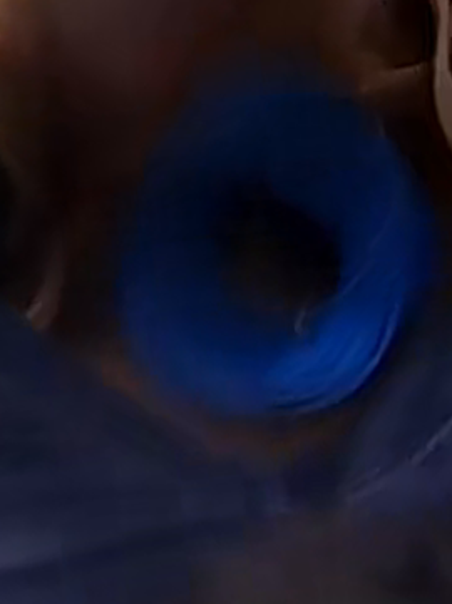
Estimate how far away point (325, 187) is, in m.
0.810
